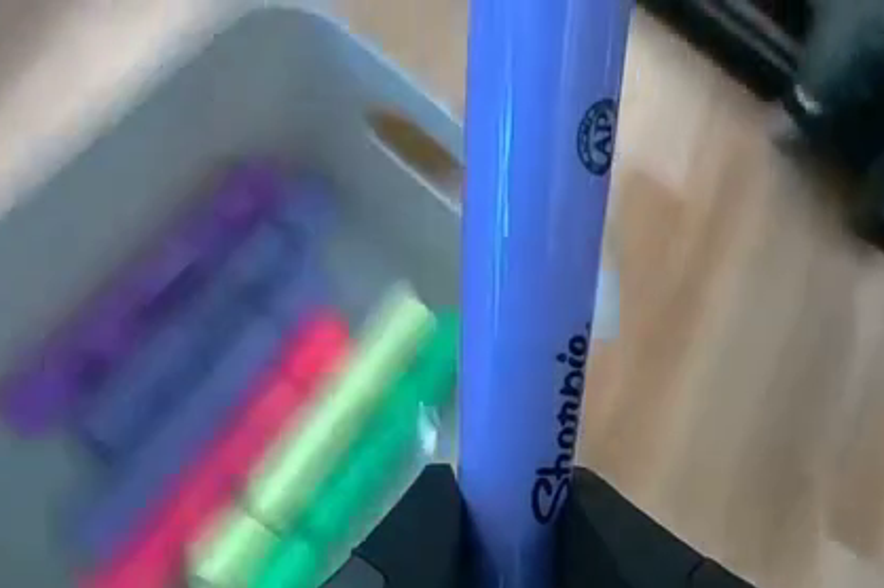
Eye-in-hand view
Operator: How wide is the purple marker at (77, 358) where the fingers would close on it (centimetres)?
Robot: 2.0 centimetres
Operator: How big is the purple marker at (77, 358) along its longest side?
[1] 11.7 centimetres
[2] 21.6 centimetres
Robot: 1
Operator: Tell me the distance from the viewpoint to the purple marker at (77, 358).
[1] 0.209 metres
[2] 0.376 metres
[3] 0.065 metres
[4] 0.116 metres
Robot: 1
